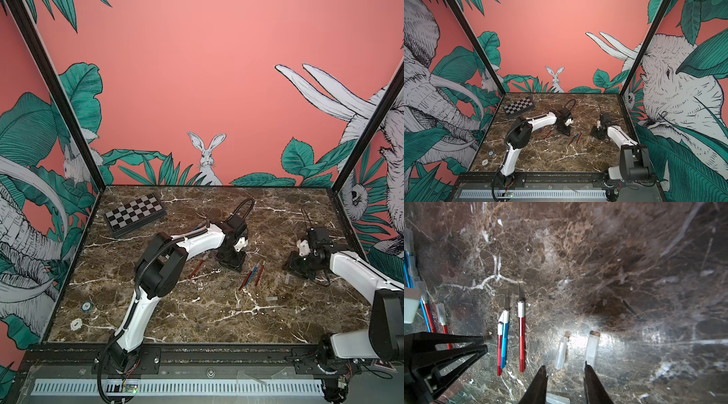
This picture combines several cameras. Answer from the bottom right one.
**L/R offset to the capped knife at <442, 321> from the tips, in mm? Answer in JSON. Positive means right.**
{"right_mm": -269}

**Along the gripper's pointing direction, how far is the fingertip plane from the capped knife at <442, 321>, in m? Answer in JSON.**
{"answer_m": 0.144}

